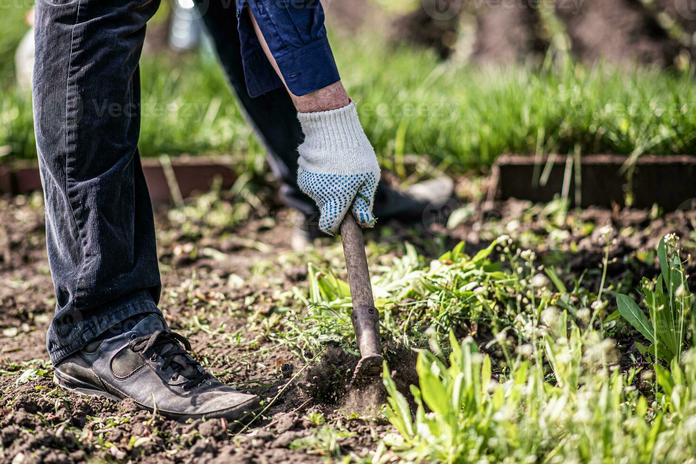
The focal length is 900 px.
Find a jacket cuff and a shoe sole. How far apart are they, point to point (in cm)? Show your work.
Jacket cuff: pixel (309, 67), depth ≈ 121.2 cm
Shoe sole: pixel (168, 414), depth ≈ 118.7 cm
Gap across the image ≈ 50.1 cm
Depth gap = 121.2 − 118.7 = 2.5 cm
Straight-line distance = √(gap across the image² + depth gap²) = √(50.1² + 2.5²) = 50.2 cm
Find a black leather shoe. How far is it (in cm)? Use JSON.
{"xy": [152, 374], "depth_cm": 121.5}
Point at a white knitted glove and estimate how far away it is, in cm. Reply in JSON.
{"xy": [337, 166], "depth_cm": 126.9}
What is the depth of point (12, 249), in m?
1.846
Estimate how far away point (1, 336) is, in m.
1.498
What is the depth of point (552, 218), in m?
1.809
